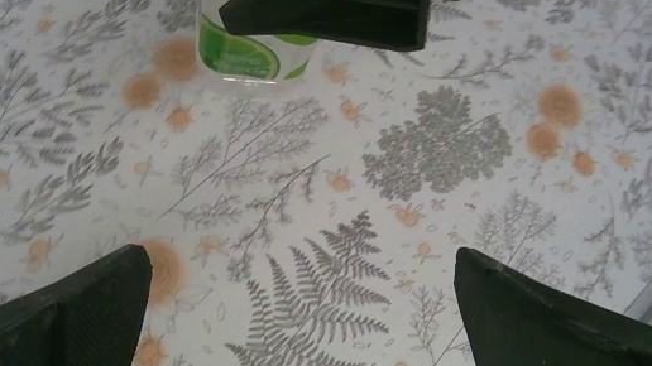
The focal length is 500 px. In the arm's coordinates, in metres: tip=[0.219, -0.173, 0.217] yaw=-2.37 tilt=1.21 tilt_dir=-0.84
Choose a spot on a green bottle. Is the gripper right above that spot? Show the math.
Green bottle: pixel (244, 35)
Going straight down, the gripper lands at: (269, 320)
Error right in the image ≈ -0.021 m
Error up in the image ≈ 0.100 m
Image right, in the arm's axes = (cos(yaw), sin(yaw)) = (cos(-2.37), sin(-2.37)) = (-0.717, -0.697)
Image up, in the arm's axes = (-sin(yaw), cos(yaw)) = (0.697, -0.717)
Move = error right × image right + error up × image up = -0.021 × (-0.717, -0.697) + 0.100 × (0.697, -0.717) = (0.085, -0.057) m
Goal = tip + move = (0.219, -0.173) + (0.085, -0.057) = (0.304, -0.230) m
Length of the move = √(0.085² + (-0.057)²) = 0.102 m
Lined up (within 0.02 m)? 0.102 ≥ 0.02, so no
